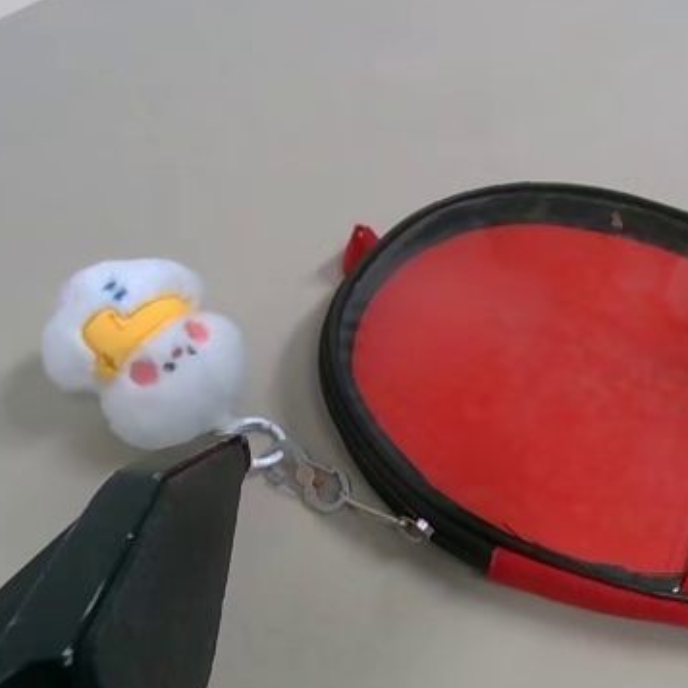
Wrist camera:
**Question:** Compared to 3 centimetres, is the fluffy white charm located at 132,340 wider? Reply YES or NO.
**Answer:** YES.

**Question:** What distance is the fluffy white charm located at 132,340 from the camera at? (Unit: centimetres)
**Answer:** Depth: 20.0 centimetres.

